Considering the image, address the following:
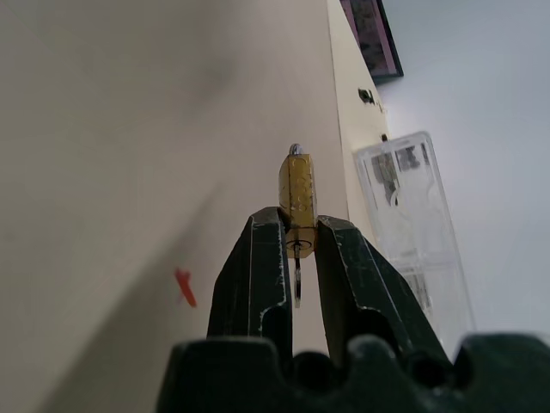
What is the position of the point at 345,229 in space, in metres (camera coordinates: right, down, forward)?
(0.019, 0.006, 0.086)

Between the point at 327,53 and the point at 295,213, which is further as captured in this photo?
the point at 327,53

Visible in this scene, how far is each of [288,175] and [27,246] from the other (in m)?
0.07

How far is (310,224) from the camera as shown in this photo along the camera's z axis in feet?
0.31

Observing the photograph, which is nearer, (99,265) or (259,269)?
(259,269)

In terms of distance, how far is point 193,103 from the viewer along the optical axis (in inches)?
5.91

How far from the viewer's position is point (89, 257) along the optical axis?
3.58 inches

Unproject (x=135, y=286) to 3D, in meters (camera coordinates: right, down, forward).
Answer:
(-0.041, 0.024, 0.102)

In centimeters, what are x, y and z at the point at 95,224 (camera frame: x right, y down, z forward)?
(-4.9, 0.5, 9.5)

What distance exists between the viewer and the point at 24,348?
7.3 centimetres

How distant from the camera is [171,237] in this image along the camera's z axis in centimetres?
11.9

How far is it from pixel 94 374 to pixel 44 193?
4.8cm

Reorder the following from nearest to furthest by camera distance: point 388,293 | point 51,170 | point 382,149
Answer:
point 388,293 → point 51,170 → point 382,149

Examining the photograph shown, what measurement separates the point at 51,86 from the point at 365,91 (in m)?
0.58

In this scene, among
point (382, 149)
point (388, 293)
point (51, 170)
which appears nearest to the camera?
point (388, 293)

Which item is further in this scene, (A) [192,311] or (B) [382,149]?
(B) [382,149]

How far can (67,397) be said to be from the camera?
7.9 centimetres

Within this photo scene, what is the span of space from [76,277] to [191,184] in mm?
59

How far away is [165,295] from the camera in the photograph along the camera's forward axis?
0.11 meters

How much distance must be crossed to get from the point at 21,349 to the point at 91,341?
0.02 m

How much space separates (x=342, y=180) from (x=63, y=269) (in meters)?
0.31

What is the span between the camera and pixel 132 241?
104mm

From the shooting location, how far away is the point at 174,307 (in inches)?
4.44
